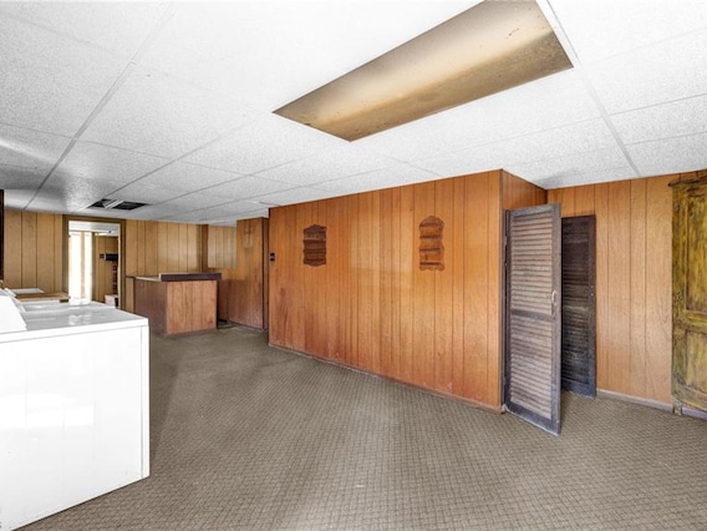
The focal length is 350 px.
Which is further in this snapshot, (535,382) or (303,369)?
(303,369)

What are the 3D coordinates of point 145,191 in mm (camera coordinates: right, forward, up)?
(-2450, 4066, 870)

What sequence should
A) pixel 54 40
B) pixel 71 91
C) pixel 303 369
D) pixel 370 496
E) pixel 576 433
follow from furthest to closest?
pixel 303 369 → pixel 576 433 → pixel 370 496 → pixel 71 91 → pixel 54 40

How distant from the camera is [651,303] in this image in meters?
3.38

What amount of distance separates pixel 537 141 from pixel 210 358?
449 centimetres

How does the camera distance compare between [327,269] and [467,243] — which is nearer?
[467,243]

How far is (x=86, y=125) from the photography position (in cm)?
206

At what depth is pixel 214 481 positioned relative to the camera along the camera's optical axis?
2091 mm

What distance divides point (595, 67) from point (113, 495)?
10.5 feet

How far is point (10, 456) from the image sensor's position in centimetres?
167

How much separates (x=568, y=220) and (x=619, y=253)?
22.4 inches

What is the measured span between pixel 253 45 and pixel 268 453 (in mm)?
2392

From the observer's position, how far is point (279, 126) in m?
2.11

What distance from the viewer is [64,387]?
181 cm

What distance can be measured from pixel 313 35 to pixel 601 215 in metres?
3.58

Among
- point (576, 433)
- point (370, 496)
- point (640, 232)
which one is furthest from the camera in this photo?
point (640, 232)

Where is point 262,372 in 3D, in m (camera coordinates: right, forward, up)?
(-1.10, 4.19, -1.27)

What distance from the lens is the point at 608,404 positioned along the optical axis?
11.2 ft

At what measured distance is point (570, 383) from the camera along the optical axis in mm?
3757

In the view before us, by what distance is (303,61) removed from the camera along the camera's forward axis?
56.1 inches

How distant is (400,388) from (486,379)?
934mm

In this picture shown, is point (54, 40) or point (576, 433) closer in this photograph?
point (54, 40)

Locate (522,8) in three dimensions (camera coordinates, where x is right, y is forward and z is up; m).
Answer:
(0.55, 1.16, 0.84)
